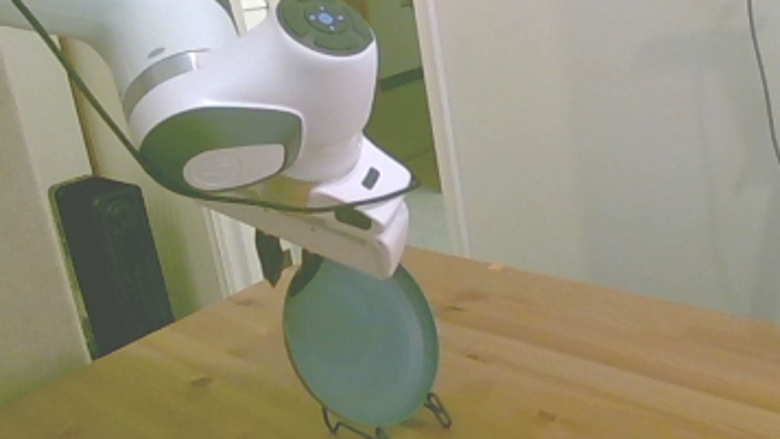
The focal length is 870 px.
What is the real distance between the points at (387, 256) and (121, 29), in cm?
27.6
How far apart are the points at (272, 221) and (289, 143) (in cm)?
17.7
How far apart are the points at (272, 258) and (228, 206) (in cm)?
7.6
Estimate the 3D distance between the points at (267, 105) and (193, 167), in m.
0.064
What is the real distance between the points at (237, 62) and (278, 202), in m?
0.150
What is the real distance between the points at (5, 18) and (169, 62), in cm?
10.6
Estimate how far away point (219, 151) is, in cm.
57.7
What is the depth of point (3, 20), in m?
0.568
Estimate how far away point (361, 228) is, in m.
0.700
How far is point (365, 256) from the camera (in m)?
0.750
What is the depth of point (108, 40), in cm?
62.0
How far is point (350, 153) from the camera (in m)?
0.677
